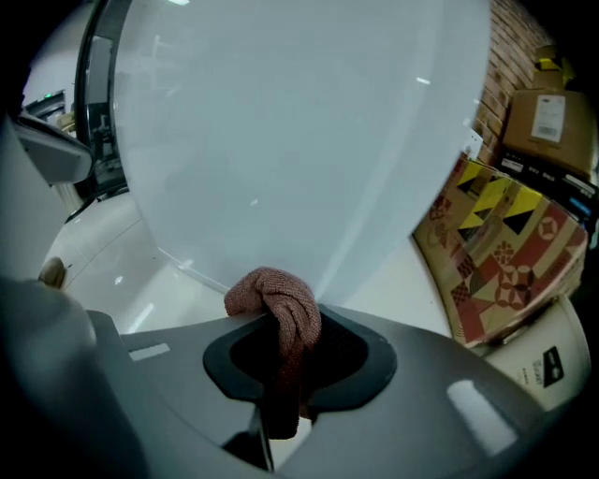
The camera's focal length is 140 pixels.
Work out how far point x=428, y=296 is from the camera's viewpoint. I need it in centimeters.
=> 26.0
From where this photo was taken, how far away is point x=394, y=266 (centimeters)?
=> 31.3
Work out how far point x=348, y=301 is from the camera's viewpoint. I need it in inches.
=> 9.2
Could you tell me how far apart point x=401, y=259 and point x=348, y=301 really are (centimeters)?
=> 21.7
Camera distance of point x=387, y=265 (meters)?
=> 0.310
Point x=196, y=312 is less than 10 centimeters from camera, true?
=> no
